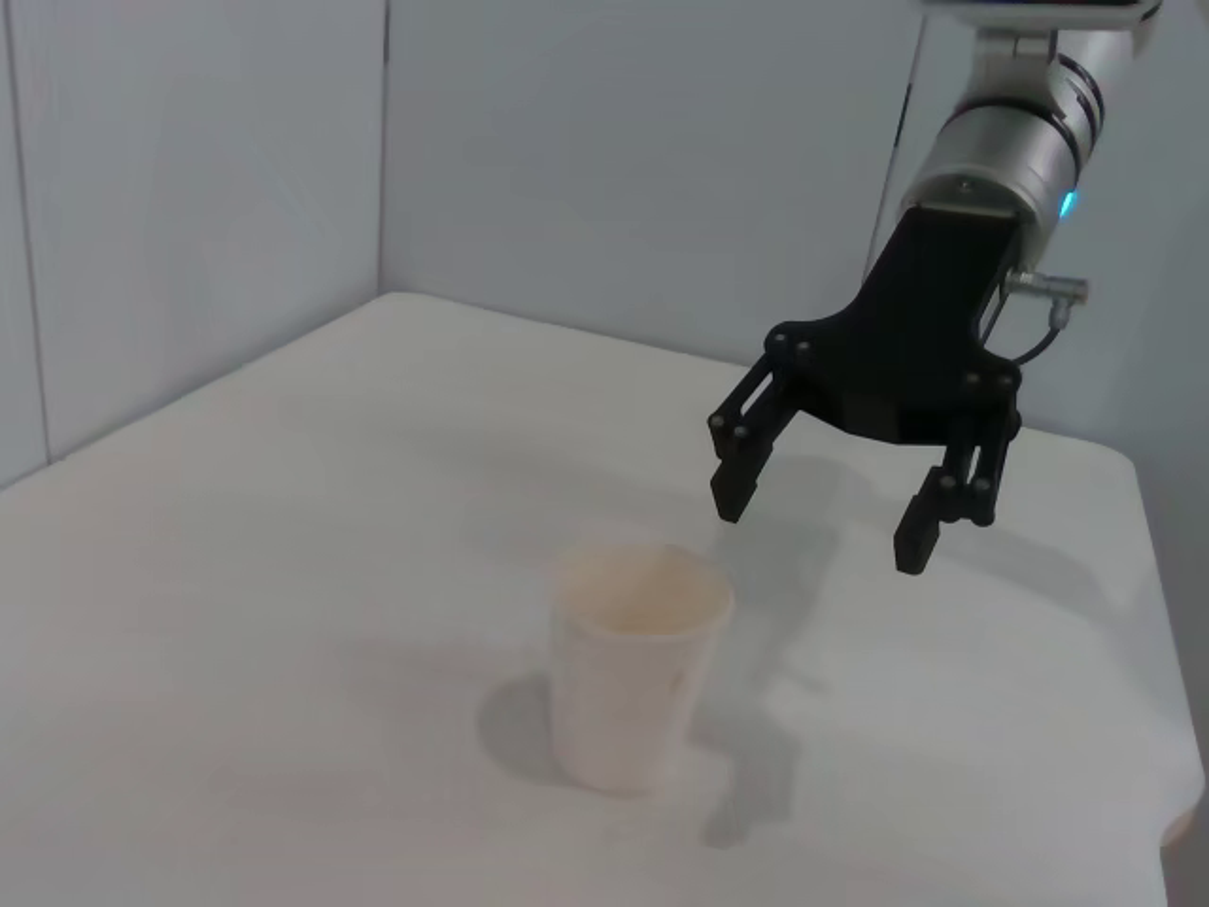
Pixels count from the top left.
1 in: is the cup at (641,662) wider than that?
Yes
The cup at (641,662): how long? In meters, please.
0.099
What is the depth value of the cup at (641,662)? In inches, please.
16.3
